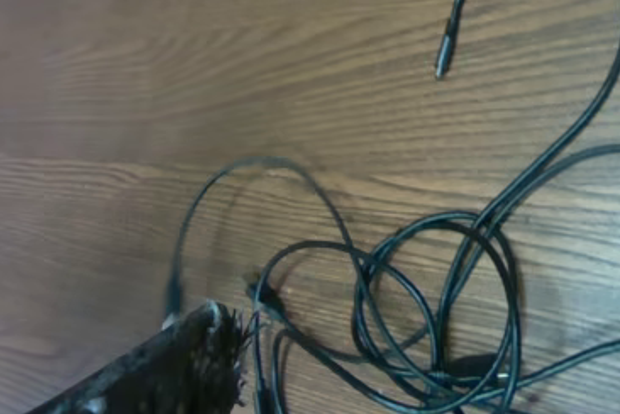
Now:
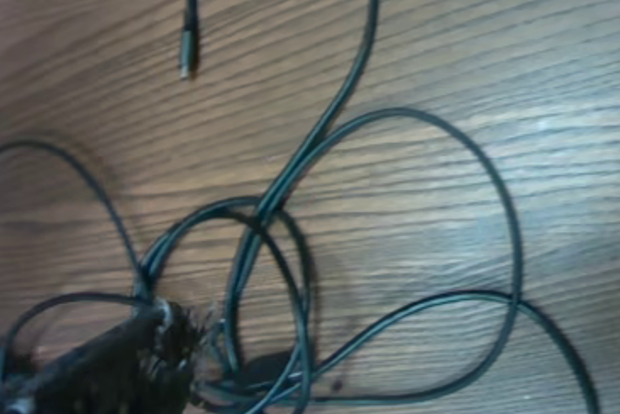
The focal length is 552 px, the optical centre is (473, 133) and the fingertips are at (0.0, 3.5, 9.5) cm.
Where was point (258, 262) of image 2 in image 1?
[480, 273]
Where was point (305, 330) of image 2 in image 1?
[516, 335]
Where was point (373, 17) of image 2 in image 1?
[619, 60]
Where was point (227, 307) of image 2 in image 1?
[441, 307]
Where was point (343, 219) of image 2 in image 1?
[572, 258]
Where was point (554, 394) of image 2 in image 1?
out of view
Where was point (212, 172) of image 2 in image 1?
[460, 180]
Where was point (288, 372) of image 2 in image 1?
[496, 371]
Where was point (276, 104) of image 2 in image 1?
[532, 133]
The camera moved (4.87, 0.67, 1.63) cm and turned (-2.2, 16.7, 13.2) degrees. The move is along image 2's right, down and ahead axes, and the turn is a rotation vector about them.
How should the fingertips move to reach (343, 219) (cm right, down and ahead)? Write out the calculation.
Match in image 1: (572, 258)
Lens distortion: small
With the camera's turn undone = (572, 258) rotated by (2.2, -16.7, -13.2) degrees = (434, 227)
Shift in x = 434 - 343 = 91 px
Pixels from centre = 434 - 473 = -39 px
Depth = (focal length · move right - pixels from centre · move ahead) / shift = (552 · 4.87 - (-39) · 1.63) / 91 = (2688.24 - (-63.57)) / 91 = 2751.81 / 91 = 30.2 cm
Right of the camera = (x - centre x) · depth / focal length = (343 - 473) · 30.2 / 552 = -7.1 cm
Down from the camera = (y - centre y) · depth / focal length = (219 - 133) · 30.2 / 552 = 4.7 cm
Offset = (right, down, depth) - fingertips = (-7.1, 4.7, 30.2) - (0.0, 3.5, 9.5) = (-7.1, 1.2, 20.7) cm
Between the fingers? no
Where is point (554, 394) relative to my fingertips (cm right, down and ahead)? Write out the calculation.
Match in image 1: out of view, so can't triangulate
Estimated depth ≈ 26.6 cm
Right of the camera ≈ 4.0 cm
Down from the camera ≈ 12.7 cm
Offset = (right, down, depth) - fingertips = (4.0, 12.7, 26.6) - (0.0, 3.5, 9.5) = (4.0, 9.2, 17.1) cm
Between the fingers? no
